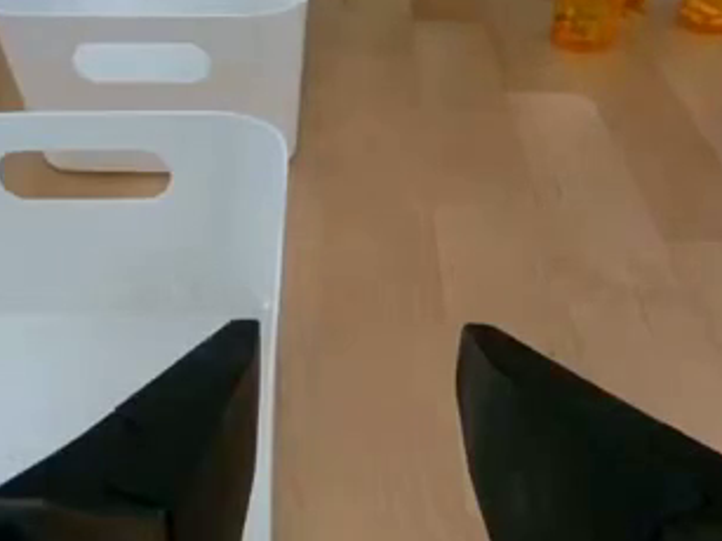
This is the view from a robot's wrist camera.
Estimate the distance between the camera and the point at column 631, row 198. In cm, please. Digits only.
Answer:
36.9
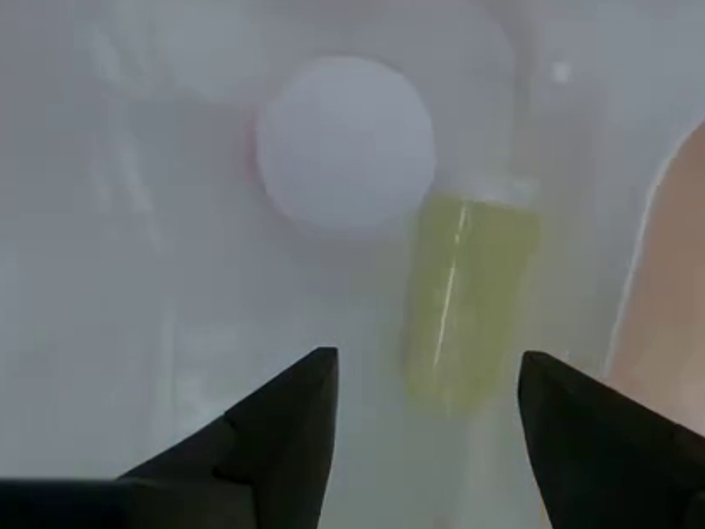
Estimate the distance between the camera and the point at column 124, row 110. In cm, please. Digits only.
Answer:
13.4
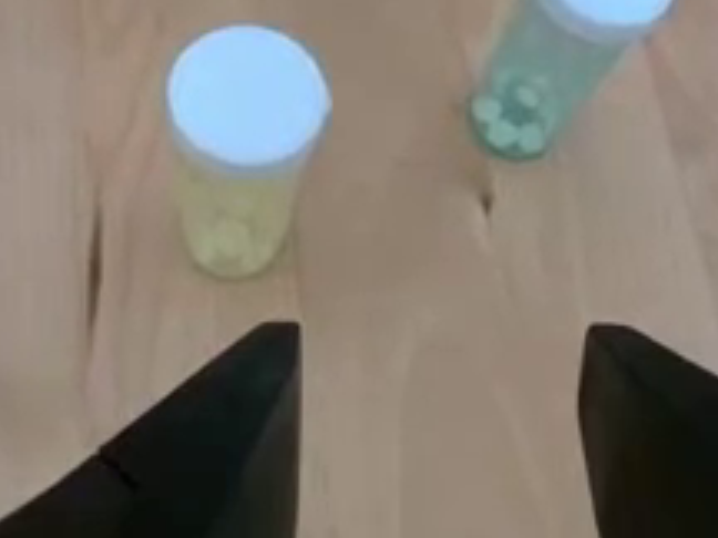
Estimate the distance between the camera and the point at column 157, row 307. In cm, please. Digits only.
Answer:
23.3
